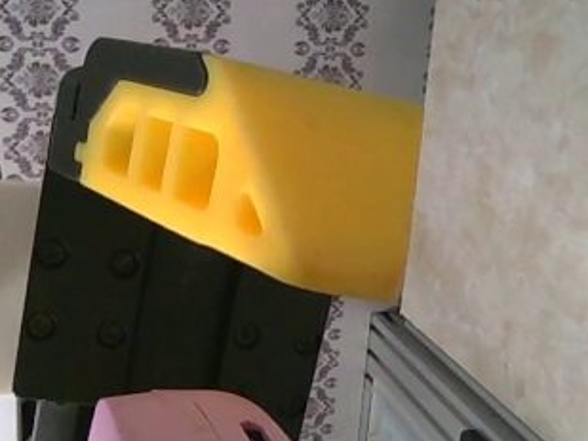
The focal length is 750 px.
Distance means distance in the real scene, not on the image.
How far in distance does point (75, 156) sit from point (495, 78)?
493mm

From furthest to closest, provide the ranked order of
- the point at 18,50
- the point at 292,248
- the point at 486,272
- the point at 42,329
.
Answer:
1. the point at 18,50
2. the point at 486,272
3. the point at 42,329
4. the point at 292,248

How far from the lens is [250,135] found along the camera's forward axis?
3.97 inches

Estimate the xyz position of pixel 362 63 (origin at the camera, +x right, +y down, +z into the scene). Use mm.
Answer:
(65, -150, 748)

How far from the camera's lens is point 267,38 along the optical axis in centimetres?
71.5

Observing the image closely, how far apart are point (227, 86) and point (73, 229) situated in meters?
0.063

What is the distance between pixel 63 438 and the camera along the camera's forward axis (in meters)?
0.165

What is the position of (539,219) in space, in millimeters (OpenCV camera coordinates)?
(171, 0, 541)

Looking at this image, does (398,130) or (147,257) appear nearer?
(398,130)

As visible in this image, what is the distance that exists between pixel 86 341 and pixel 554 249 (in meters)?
0.429

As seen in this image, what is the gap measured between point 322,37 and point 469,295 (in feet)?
0.923

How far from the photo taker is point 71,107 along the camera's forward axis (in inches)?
6.12

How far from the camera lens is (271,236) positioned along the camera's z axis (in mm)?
97

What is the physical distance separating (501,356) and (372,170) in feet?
1.696

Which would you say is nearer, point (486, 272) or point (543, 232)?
point (543, 232)

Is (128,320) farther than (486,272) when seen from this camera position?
No

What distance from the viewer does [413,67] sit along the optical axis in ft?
2.507

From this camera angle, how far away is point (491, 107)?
1.964ft

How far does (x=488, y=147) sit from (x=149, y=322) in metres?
0.483

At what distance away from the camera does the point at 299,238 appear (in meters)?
0.097

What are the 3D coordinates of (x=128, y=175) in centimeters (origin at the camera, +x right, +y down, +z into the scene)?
(-2.7, -0.7, 12.2)

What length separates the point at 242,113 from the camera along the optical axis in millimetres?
103

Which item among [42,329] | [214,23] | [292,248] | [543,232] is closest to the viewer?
[292,248]
